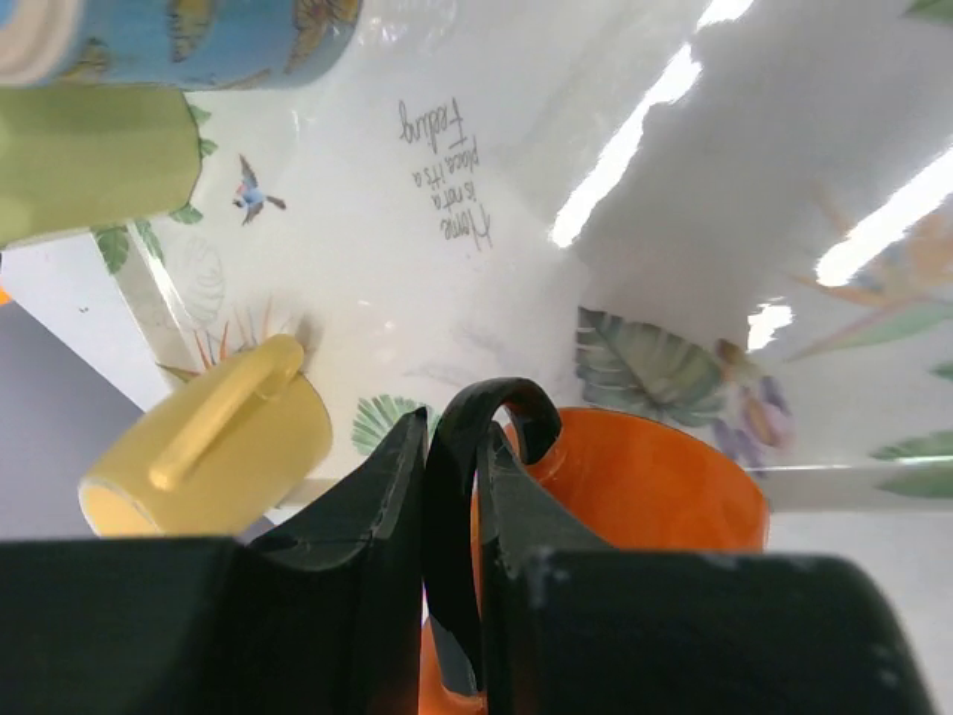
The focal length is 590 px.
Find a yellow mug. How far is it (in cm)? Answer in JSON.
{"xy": [230, 446], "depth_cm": 27.1}
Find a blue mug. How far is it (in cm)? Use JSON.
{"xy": [180, 43], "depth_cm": 16.3}
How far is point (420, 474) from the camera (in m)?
0.12
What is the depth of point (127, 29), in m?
0.15
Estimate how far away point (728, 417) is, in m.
0.24
